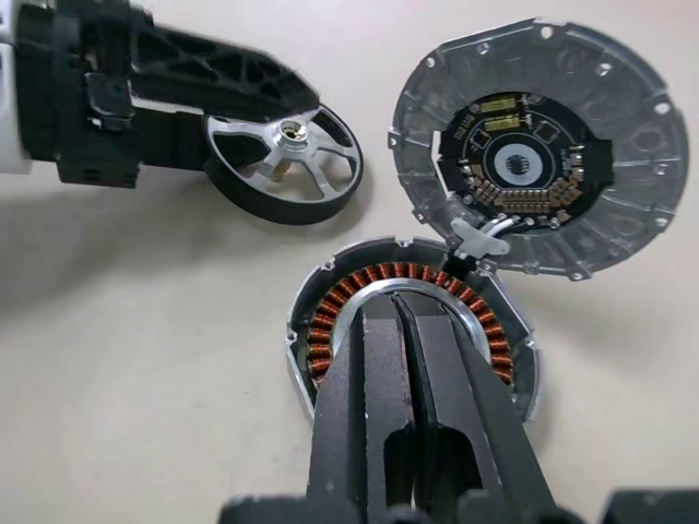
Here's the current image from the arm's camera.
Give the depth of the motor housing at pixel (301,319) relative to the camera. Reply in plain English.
Maybe 15.7 centimetres.
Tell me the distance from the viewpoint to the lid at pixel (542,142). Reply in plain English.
13.4 centimetres from the camera.
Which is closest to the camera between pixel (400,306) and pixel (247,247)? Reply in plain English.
Pixel (400,306), it seems.
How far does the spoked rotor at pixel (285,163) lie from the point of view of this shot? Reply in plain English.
The depth is 21.2 centimetres.
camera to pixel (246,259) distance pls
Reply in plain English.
20.1 centimetres, roughly.
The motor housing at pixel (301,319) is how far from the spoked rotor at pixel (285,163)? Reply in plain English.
Close to 9.0 centimetres.
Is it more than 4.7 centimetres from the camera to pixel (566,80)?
Yes.
